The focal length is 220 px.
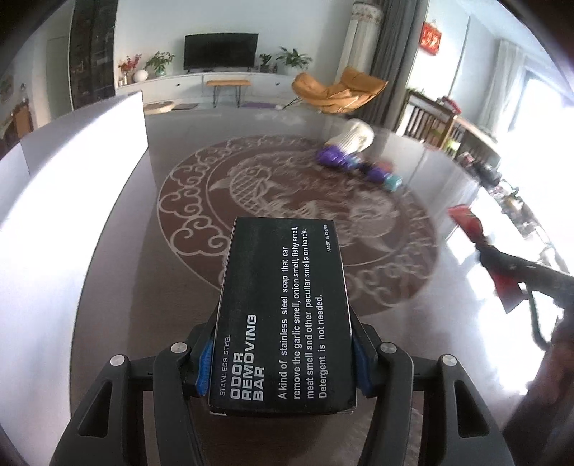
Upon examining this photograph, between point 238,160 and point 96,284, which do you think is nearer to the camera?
point 96,284

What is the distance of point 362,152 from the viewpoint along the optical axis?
0.390 metres

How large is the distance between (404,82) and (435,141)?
752 mm

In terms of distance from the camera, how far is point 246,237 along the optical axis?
0.406ft

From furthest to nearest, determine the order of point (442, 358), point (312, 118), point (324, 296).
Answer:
point (312, 118) → point (324, 296) → point (442, 358)

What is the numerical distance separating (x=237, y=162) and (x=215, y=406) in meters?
0.280

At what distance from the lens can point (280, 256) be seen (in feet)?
0.379

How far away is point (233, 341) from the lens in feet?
0.285

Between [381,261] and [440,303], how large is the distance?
81mm

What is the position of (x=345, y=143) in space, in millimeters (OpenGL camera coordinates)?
(109, 180, -341)

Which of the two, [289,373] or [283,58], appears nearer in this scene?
[289,373]

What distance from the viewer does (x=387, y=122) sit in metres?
2.097

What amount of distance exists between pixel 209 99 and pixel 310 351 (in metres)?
2.883

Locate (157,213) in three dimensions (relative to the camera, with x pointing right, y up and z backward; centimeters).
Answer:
(-12.8, 3.5, -20.1)

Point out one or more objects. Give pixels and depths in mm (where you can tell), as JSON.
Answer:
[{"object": "white box wall", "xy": [64, 179]}, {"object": "dark table", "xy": [118, 293], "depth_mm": 140}, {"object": "black box", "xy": [283, 312], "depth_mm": 96}]

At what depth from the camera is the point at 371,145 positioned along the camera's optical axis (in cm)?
43.7

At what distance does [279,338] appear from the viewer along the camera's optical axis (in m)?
0.088

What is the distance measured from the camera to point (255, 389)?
73 millimetres
